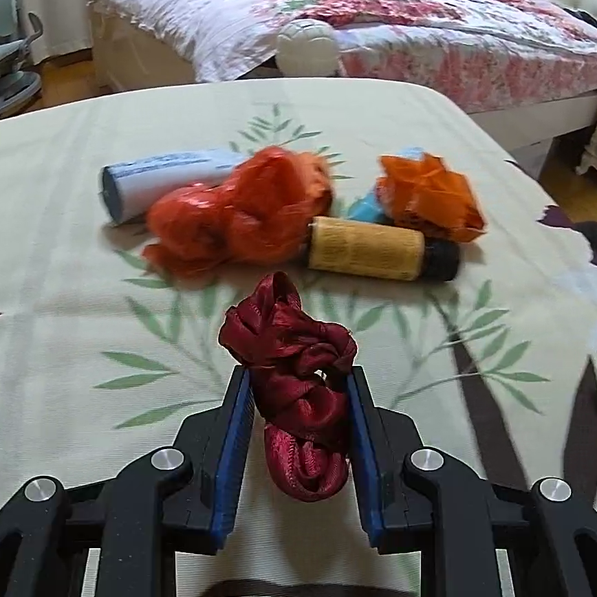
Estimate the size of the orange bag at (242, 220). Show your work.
Actual span ≈ 9.9 cm
Edge pixels: (151, 263), (329, 180)
Span in pixels = √((329 - 151)² + (263 - 180)²) = 196 px
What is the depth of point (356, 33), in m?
0.624
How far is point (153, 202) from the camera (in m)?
0.198
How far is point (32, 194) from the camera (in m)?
0.226
